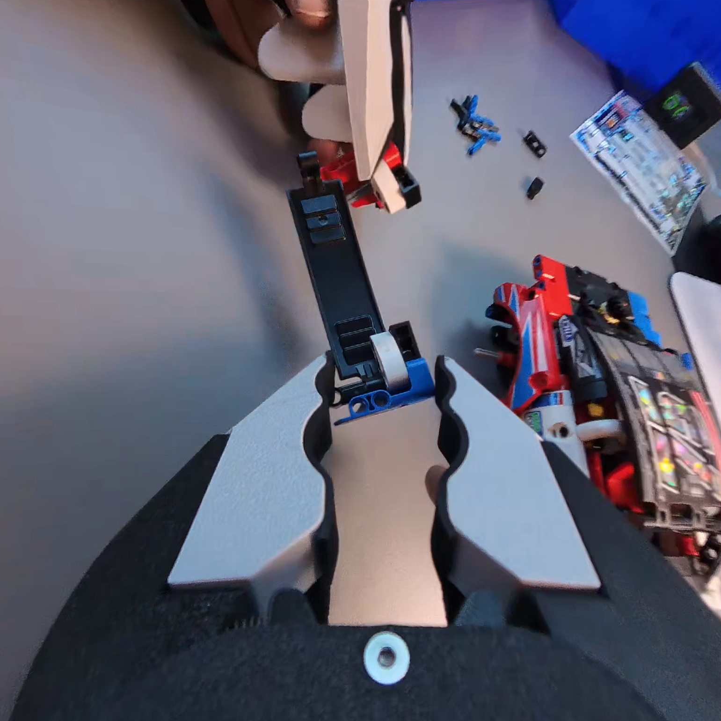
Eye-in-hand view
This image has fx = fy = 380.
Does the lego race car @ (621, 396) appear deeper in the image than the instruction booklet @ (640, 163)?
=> No.
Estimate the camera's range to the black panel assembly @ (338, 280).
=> 16.5 cm.
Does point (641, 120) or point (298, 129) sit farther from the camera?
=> Point (641, 120).
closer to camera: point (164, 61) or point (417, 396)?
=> Point (417, 396).
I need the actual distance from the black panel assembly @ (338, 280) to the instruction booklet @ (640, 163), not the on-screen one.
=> 44.4 cm.
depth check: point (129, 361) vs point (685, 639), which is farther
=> Point (129, 361).
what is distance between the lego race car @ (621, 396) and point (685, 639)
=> 12.3 cm.
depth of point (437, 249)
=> 24.6 cm.
